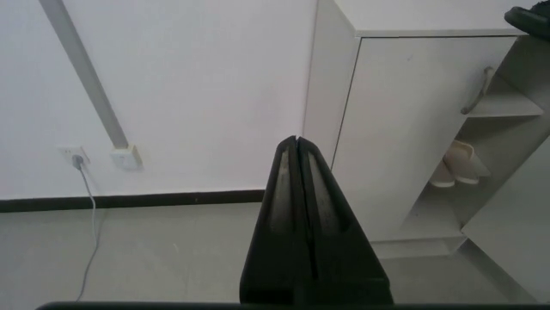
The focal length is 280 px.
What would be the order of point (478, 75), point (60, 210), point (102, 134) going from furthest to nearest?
point (60, 210) > point (102, 134) > point (478, 75)

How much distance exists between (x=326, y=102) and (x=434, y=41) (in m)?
0.224

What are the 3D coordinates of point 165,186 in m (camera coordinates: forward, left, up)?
(1.061, 0.409, -0.109)

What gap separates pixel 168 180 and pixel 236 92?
458mm

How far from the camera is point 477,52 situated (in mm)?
439

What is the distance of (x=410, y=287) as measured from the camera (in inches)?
37.34

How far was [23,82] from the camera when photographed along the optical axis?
75.1cm

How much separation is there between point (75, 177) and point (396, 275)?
118.8cm

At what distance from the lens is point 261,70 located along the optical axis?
756mm

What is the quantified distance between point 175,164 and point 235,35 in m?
0.505

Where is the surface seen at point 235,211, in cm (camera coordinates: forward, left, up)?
(112.0, 15.2, -21.3)

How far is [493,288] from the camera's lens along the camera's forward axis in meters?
0.949

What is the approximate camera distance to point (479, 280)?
0.965 meters

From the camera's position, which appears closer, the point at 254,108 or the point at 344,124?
the point at 344,124

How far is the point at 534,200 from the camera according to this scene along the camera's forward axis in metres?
0.707

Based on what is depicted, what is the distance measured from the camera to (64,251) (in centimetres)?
101.5

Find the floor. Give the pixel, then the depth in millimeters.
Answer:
[173, 250], 1015 millimeters

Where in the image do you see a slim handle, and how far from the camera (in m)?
[480,93], 0.488 m
